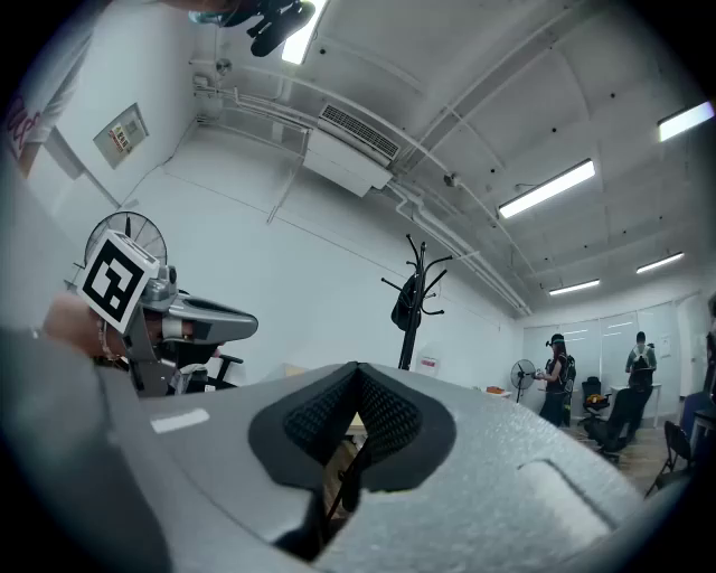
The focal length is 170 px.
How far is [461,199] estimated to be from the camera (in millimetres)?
2264

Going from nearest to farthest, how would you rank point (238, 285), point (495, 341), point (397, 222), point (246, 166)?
point (238, 285) → point (246, 166) → point (397, 222) → point (495, 341)

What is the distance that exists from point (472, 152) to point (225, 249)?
9.889 feet

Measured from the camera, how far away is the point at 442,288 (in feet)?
8.033

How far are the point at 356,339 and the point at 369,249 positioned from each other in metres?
1.081

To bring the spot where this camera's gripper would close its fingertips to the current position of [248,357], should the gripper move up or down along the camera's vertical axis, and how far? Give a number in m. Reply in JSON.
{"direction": "down", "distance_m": 0.640}

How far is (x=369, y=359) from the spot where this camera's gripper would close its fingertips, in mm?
1872

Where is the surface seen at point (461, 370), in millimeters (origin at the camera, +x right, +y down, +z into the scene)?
(1670, 1464, 2274)

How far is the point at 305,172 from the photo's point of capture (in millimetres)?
1871

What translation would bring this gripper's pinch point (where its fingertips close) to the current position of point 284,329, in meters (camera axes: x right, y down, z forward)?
(-0.677, 0.410, 1.368)

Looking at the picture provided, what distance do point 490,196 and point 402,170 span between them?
1.473 meters

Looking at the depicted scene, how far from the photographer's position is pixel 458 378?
2216 millimetres

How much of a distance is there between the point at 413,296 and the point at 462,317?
2.359m

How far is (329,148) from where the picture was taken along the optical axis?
4.705 feet

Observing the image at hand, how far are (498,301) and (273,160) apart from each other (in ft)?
16.058

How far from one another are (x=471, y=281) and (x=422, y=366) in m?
1.930

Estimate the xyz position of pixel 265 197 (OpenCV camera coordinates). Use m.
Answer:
(-1.020, -0.917, 1.626)

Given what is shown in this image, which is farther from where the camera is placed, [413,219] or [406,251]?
[406,251]

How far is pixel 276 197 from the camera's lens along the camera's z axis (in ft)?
5.505

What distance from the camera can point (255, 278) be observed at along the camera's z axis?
145.2 cm

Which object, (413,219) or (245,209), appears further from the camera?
(413,219)

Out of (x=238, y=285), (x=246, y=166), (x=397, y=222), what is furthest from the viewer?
(x=397, y=222)

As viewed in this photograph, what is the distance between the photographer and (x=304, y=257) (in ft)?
5.561

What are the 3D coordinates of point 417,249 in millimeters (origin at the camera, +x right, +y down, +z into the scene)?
(888, -462, 2390)

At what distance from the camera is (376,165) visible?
59.80 inches

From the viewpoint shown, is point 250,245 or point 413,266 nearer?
point 250,245

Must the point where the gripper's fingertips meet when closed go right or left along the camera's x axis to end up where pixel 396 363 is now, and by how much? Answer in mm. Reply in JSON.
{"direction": "right", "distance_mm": 478}
